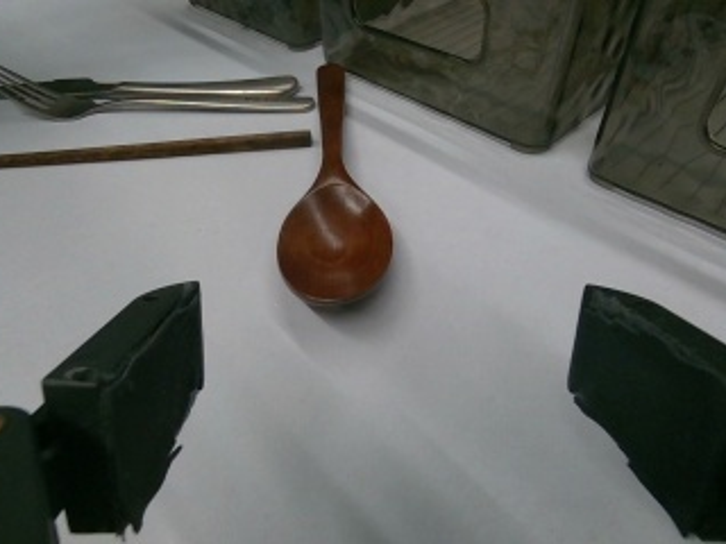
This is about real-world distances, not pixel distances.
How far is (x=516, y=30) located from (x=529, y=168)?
0.181ft

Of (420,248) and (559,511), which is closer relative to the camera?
(559,511)

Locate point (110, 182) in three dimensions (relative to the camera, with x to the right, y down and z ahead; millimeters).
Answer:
(-121, -43, 229)

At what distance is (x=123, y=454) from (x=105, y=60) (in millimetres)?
346

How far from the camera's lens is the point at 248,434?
0.140 metres

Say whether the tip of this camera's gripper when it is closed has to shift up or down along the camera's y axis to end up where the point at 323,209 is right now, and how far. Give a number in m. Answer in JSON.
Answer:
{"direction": "up", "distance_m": 0.030}

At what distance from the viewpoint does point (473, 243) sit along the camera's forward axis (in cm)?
18.7

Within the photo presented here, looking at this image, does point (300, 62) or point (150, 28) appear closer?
point (300, 62)

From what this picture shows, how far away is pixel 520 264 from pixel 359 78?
158 mm

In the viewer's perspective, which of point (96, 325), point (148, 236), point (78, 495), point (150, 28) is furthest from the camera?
point (150, 28)

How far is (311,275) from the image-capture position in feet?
0.549

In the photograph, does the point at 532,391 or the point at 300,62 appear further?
the point at 300,62

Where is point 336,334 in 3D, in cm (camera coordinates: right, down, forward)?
(-0.9, 2.1, 16.3)

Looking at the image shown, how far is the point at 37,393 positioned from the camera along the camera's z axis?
0.501 ft

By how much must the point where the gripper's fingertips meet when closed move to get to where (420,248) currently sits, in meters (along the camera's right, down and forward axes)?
(0.019, -0.016, 0.074)

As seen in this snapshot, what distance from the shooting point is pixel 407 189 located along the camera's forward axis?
8.29 inches

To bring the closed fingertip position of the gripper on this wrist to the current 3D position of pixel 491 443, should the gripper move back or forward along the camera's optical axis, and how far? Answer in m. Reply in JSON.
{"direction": "forward", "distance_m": 0.023}

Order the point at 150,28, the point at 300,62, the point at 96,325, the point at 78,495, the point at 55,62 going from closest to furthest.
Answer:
the point at 78,495
the point at 96,325
the point at 300,62
the point at 55,62
the point at 150,28

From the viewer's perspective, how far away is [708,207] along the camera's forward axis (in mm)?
181

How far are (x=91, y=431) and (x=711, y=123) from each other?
7.64 inches

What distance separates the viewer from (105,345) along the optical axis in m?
0.068

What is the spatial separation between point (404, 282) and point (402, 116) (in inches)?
4.31

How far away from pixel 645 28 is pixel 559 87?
0.040m

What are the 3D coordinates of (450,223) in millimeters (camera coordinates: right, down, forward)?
(34, -19, 195)

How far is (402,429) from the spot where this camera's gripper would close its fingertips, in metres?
0.047

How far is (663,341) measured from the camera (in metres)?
0.071

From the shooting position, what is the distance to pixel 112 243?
0.199 meters
